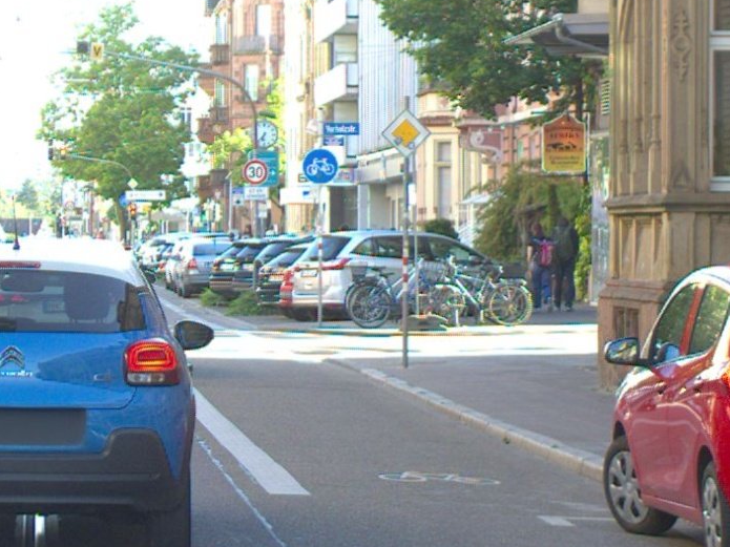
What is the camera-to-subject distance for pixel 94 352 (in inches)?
632

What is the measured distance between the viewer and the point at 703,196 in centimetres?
3233

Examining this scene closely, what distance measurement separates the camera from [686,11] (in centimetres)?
3341

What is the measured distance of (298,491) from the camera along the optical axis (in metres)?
21.5

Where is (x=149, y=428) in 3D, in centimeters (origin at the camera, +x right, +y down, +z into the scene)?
(-96, 69, 1603)

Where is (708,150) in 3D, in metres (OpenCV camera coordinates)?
(3.05, -1.09, 32.37)

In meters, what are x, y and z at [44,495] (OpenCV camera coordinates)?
(-1.42, 0.98, 15.93)

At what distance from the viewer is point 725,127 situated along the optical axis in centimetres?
3241

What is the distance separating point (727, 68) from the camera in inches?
1275

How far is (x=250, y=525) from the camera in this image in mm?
19180

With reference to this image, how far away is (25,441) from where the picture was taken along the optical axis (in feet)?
52.1

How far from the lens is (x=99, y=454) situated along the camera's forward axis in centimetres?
1598
